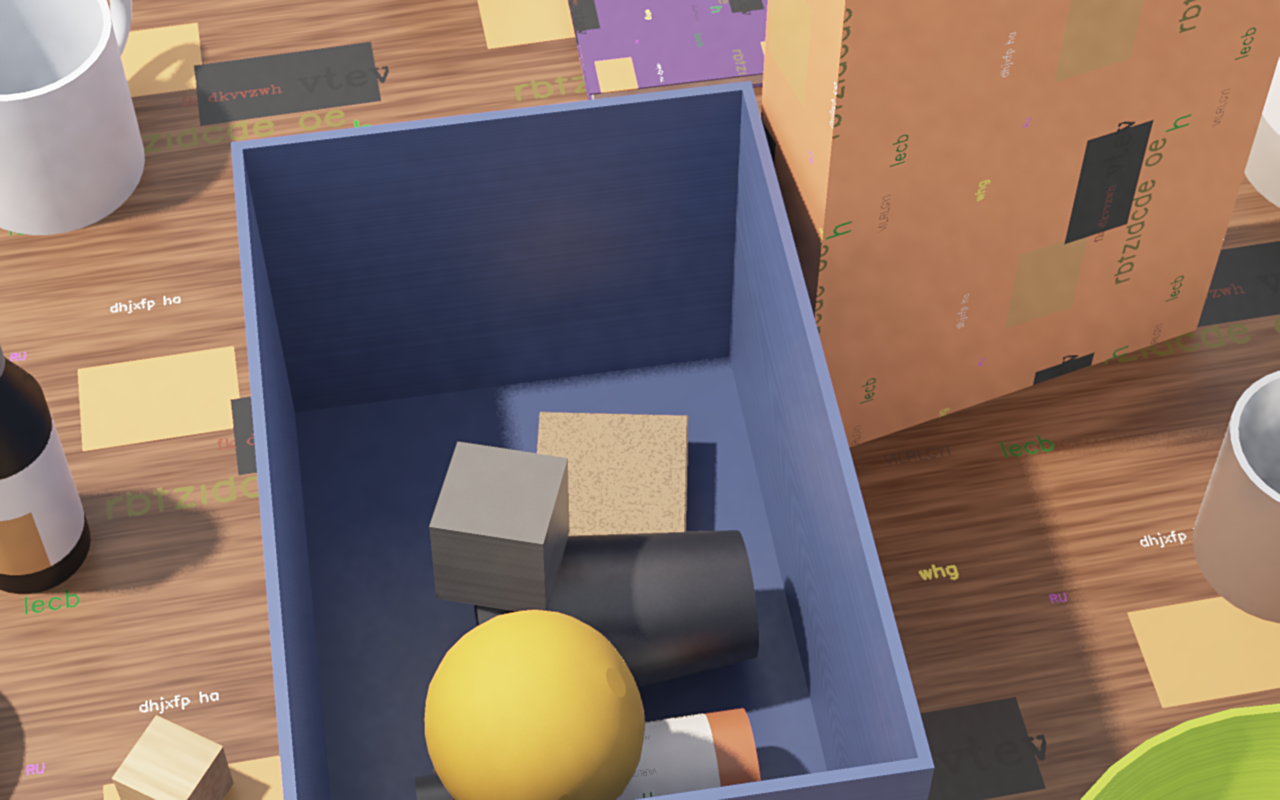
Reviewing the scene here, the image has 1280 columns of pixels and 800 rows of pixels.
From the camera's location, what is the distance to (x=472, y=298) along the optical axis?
97.1 centimetres

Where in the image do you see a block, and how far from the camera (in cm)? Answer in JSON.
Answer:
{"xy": [500, 528], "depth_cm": 83.9}

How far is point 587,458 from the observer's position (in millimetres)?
972

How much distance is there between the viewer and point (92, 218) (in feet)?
3.54

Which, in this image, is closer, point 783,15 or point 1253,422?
point 783,15

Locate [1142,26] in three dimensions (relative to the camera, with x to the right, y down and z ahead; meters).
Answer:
(0.185, -0.137, 0.858)

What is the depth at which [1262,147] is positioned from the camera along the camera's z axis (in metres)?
1.08

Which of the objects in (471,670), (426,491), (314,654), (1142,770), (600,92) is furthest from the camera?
(600,92)

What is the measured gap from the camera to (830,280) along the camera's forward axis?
90.4cm

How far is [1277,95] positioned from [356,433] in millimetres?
439

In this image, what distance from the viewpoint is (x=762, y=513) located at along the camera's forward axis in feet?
3.22

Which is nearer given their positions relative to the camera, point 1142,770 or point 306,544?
point 1142,770

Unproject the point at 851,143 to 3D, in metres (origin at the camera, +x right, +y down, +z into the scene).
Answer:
(0.076, -0.093, 0.844)

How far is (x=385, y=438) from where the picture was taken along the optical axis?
3.297ft

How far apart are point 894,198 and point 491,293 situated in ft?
0.61

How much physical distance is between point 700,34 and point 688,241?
8.33 inches

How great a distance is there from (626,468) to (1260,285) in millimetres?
312

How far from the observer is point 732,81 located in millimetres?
1131
